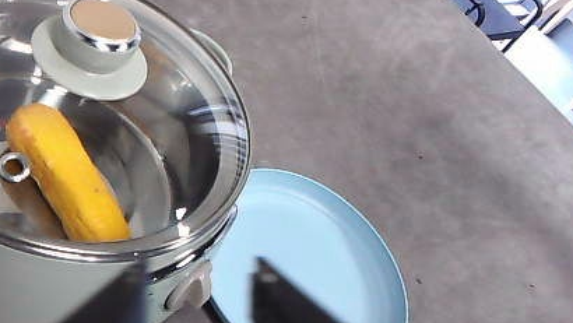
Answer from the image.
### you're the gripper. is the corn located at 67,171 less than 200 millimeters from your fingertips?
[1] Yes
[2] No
[2]

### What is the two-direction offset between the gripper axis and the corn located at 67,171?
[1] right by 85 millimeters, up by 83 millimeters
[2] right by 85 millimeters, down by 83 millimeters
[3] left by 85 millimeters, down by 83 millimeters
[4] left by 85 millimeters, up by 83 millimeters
[3]

